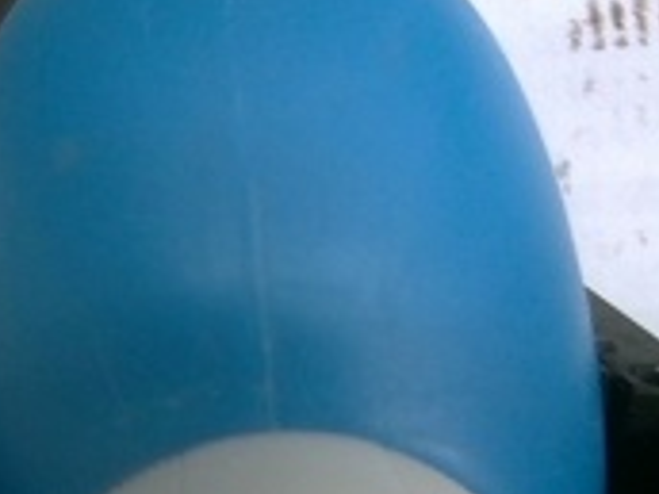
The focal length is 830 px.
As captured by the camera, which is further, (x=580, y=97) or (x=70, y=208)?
(x=580, y=97)

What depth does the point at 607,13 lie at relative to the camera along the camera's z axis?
45.9cm

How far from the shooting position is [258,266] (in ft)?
0.228

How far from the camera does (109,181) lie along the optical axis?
0.071 meters

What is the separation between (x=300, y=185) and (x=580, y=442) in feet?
0.114

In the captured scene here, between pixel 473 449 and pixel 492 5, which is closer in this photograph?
pixel 473 449

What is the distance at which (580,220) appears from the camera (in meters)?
0.484

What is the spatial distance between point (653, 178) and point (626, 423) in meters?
0.428

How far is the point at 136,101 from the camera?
2.88 inches

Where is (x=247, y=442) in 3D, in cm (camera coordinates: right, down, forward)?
(-0.7, 1.5, 6.5)

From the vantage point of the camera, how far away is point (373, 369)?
7.0 cm

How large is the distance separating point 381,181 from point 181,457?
29mm

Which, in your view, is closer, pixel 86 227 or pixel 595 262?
pixel 86 227

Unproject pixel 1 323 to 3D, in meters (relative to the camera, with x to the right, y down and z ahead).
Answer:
(-0.029, 0.007, 0.069)

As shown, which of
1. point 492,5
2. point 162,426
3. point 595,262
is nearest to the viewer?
point 162,426

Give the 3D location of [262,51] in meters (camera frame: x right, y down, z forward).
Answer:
(-0.006, -0.018, 0.076)

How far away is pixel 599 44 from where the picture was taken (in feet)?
1.517

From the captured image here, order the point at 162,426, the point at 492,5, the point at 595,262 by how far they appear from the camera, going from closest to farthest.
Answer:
the point at 162,426
the point at 492,5
the point at 595,262

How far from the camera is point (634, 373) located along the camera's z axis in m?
0.087

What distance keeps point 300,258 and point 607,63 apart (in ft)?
1.407

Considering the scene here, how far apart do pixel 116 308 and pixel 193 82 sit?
0.021 m

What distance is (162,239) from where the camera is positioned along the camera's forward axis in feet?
0.228
